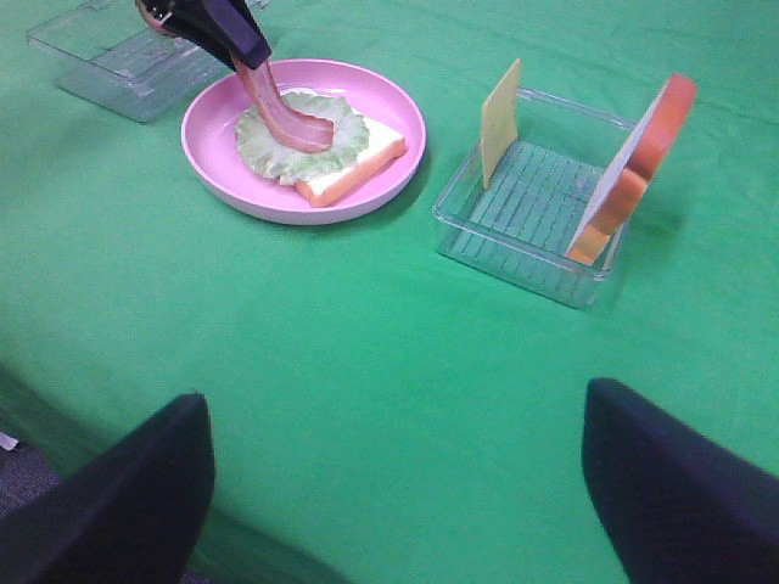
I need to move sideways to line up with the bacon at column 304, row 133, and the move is 6cm to the left.
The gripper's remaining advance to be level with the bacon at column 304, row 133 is 41cm.
